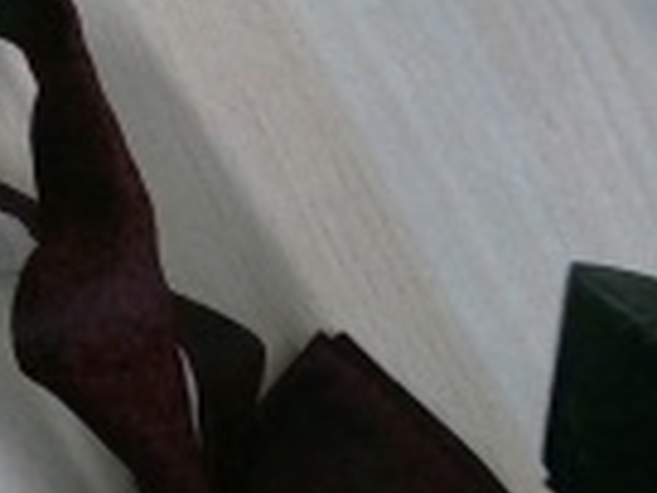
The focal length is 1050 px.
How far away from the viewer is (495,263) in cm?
14.6

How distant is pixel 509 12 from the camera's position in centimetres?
14.6

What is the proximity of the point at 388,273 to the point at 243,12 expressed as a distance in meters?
0.04

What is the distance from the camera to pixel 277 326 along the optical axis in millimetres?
140

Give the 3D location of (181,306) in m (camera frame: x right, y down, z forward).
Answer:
(-0.020, 0.008, 0.136)

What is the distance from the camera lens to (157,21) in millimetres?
136

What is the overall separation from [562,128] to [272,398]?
53 mm

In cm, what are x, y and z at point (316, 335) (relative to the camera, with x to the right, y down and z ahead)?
(-0.2, 1.2, 13.8)

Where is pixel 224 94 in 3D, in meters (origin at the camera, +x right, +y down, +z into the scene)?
(-0.014, -0.020, 0.138)

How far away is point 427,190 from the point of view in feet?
0.47

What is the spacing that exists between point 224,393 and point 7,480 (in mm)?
31

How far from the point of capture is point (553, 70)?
147mm

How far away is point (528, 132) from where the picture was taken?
14.7 centimetres

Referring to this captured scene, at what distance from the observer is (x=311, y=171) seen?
141mm

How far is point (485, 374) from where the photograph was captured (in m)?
0.15
